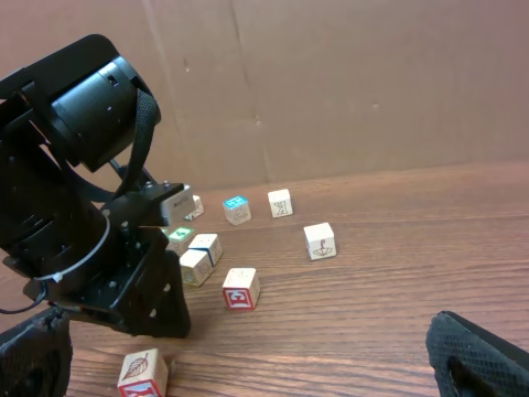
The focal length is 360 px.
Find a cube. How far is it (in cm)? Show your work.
Position in the image: (144, 369)
Edge pixels: (120, 372), (166, 372)
Apparent size = 166 - 120 = 46 px
Physical size ~ 3.7 cm
Distance = focal length * physical size / apparent size = 360 * 3.7 / 46 = 29.0 cm
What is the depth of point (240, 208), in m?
0.53
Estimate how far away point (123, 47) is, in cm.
61.0
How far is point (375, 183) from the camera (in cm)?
56.8
